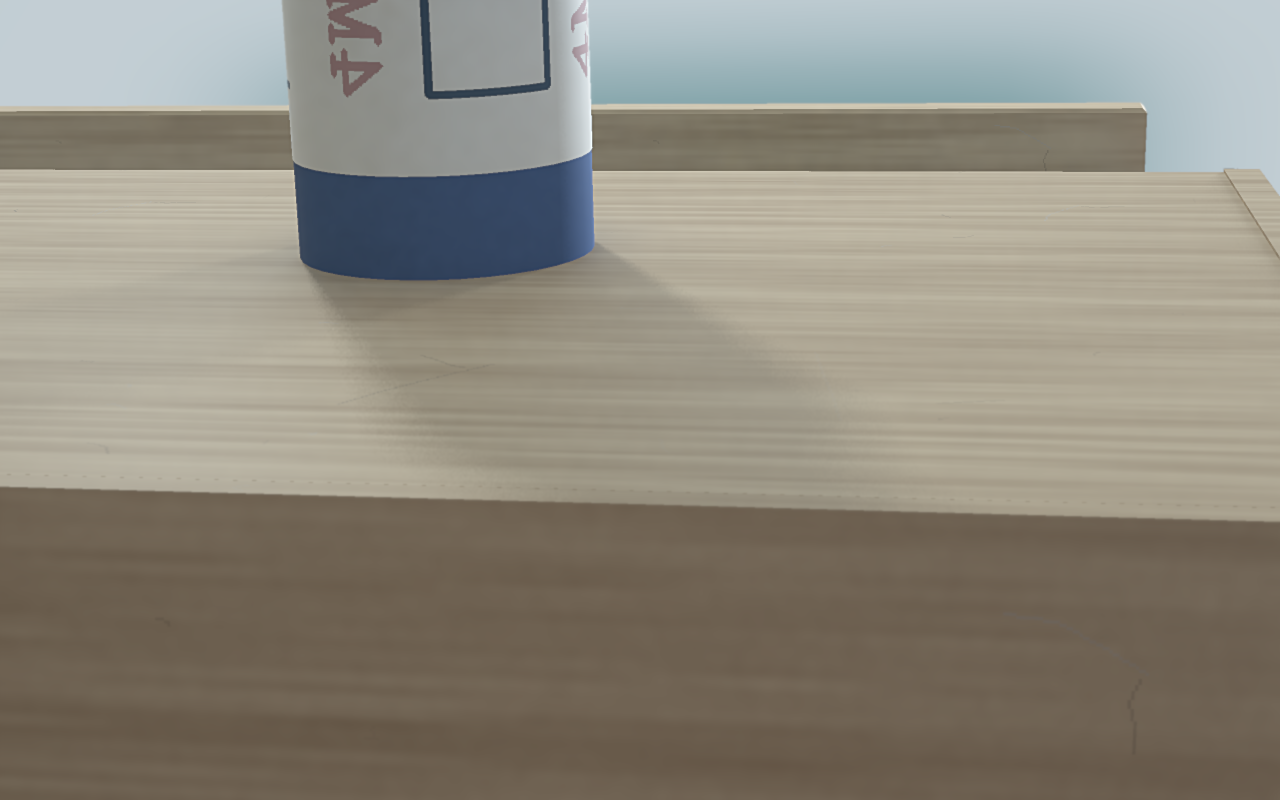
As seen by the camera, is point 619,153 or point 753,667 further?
point 619,153

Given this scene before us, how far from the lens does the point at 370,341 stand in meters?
0.267

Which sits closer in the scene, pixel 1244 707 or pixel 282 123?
pixel 1244 707

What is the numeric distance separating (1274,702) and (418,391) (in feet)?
0.332

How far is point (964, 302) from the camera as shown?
27.9cm

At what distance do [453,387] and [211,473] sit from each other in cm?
3.8

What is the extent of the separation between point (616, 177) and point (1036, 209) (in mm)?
80

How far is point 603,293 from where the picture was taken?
0.290 m

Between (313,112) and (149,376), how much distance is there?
0.064 metres

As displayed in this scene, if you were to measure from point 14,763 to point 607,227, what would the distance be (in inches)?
5.75

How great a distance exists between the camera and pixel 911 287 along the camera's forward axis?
289 mm

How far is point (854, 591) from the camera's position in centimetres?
20.0

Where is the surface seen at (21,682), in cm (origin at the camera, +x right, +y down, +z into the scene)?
(-6.4, 2.9, 21.7)

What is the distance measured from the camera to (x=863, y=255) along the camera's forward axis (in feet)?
1.017

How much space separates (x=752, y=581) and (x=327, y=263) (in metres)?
0.125

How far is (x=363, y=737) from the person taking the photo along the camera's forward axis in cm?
21.3

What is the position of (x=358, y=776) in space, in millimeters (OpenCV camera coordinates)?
(-29, 38, 214)

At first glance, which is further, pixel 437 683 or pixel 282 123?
pixel 282 123

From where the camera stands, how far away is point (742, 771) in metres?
0.207

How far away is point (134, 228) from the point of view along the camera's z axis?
0.345 m

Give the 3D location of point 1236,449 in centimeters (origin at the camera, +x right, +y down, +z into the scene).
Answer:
(6.1, 0.5, 21.3)
